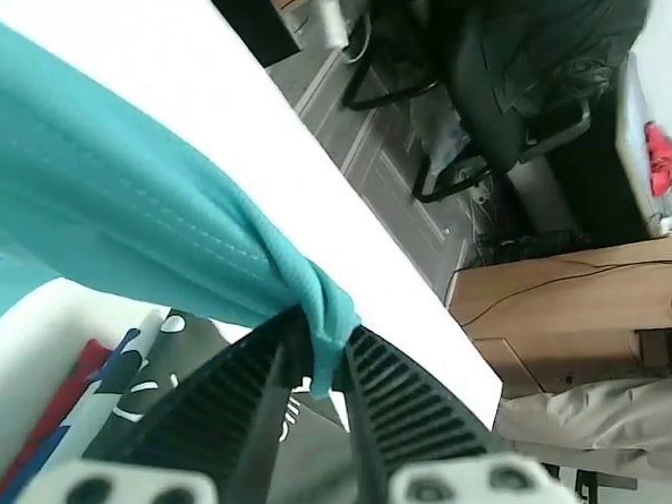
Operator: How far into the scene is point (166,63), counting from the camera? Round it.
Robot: 32 centimetres
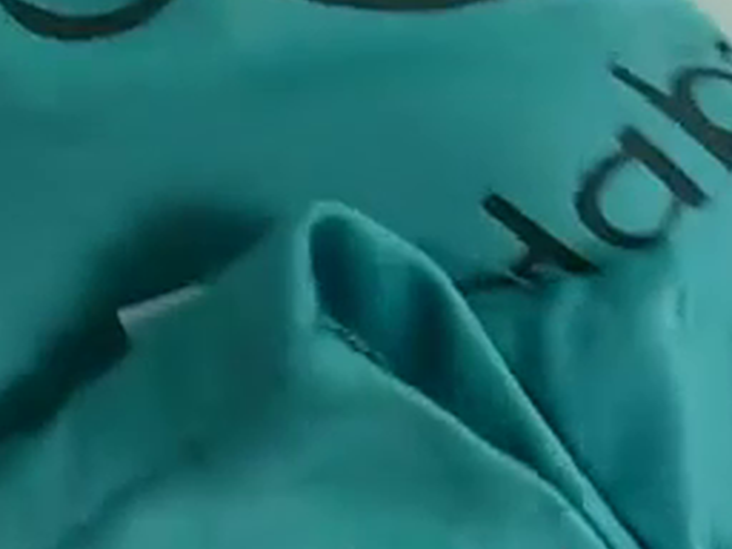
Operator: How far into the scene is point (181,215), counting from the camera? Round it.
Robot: 17 centimetres
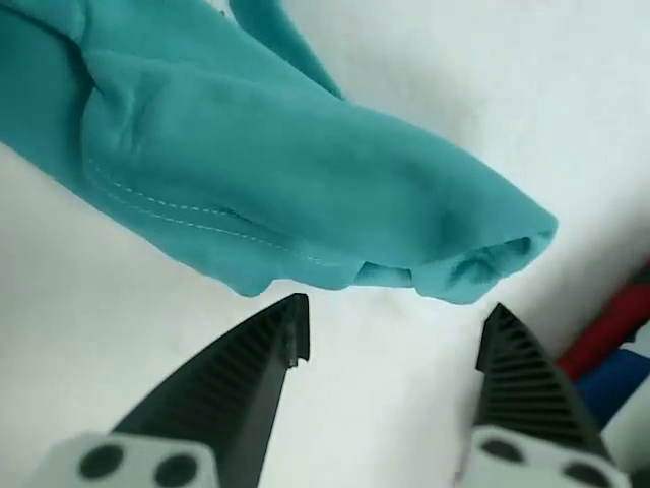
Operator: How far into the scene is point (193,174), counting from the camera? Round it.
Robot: 14 centimetres
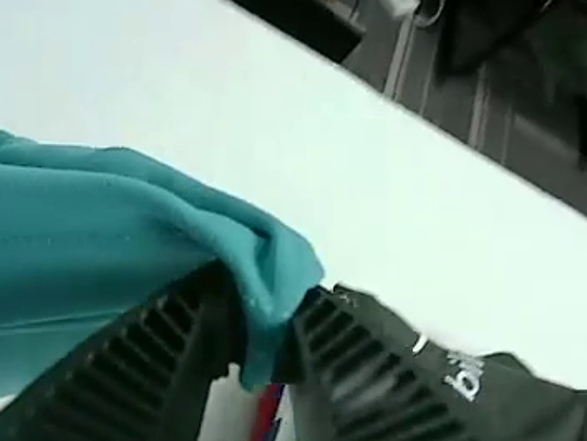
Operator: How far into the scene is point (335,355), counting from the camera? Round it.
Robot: 11 centimetres
